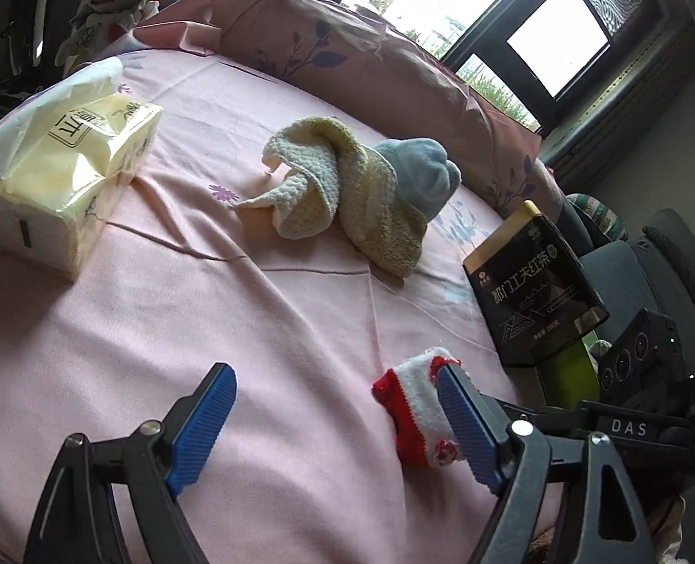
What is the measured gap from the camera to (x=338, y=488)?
121 mm

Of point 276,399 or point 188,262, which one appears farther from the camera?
point 188,262

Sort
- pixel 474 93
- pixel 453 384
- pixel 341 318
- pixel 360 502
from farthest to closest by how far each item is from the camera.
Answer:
pixel 474 93, pixel 341 318, pixel 360 502, pixel 453 384

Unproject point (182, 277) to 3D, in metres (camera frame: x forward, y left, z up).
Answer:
(0.151, 0.093, 0.003)

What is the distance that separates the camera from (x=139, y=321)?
0.398ft

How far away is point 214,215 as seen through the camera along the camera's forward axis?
0.624 feet

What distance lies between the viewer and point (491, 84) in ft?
3.58

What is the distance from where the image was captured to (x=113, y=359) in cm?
10.1

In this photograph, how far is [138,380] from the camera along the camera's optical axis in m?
0.10

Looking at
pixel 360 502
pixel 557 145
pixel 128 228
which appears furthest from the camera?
pixel 557 145

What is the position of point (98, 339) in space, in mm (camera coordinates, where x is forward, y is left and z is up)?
(101, 115, -26)

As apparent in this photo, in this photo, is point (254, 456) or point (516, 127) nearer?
point (254, 456)

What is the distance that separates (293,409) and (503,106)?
5.444 feet

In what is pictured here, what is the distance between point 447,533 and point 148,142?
12.72 inches

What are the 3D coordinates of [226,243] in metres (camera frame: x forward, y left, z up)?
(0.178, 0.076, 0.024)

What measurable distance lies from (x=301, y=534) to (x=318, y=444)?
4.9cm

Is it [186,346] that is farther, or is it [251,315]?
[251,315]

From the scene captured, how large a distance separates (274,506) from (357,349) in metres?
0.11

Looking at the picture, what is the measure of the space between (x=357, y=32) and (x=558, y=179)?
4.039 ft

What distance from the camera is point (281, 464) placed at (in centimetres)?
11.7

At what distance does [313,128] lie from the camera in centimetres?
23.9

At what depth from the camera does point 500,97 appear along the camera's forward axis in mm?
1149

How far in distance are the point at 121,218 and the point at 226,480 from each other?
0.524 feet
